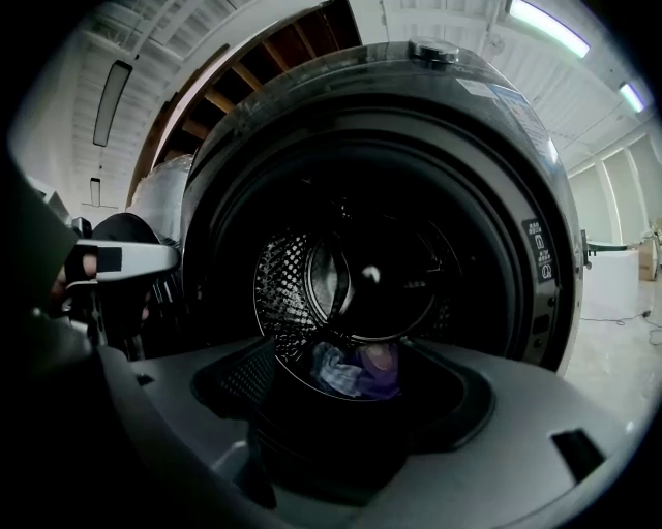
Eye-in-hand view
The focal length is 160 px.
Q: Work out how far the clothes located at x=347, y=370 is from the camera's viewpoint.
Options: 43.3 cm | 118.3 cm | 26.2 cm | 71.6 cm
A: 26.2 cm
Q: Please give distance of point x=201, y=181 from the clothes located at x=347, y=370.
Options: 41.9 cm | 89.7 cm
A: 41.9 cm
Q: What's the depth to point x=439, y=179?
Options: 4.1 cm | 10.2 cm | 2.6 cm | 6.4 cm
A: 10.2 cm
